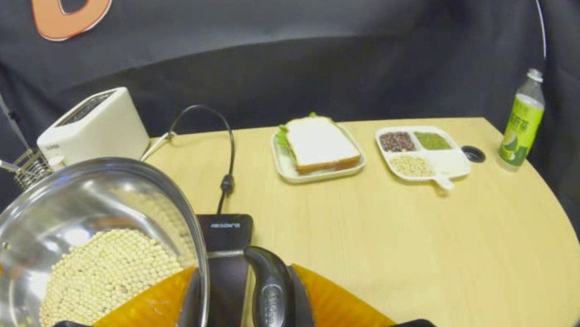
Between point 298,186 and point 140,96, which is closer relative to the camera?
point 298,186

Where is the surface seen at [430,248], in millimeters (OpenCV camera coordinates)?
(189, 120, 298)

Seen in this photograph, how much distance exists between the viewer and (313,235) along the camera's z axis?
0.337 m

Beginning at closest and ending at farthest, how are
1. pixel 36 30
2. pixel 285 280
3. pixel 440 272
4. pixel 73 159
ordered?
pixel 285 280
pixel 440 272
pixel 73 159
pixel 36 30

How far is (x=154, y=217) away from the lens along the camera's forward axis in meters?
0.198

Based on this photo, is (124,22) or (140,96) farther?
(140,96)

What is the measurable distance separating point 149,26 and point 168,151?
349mm

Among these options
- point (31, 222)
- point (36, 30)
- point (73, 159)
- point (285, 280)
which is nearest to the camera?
point (285, 280)

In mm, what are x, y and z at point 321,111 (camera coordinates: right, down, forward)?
(85, -149, 676)

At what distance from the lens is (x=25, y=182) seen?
0.344 meters

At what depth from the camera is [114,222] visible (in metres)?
0.209

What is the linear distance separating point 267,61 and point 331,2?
227mm

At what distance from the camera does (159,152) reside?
53.1 centimetres

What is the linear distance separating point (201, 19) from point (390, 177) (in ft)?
1.782

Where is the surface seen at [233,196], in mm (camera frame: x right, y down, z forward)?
(-86, 59, 407)

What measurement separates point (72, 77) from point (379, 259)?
0.804 meters

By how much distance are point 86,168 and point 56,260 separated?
122mm

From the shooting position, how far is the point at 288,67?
59.6cm

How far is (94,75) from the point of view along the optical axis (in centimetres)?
51.0

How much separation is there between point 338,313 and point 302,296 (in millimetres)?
21

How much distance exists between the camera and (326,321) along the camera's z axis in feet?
0.278

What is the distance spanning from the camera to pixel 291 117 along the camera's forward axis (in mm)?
679

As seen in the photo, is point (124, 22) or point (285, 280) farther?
point (124, 22)
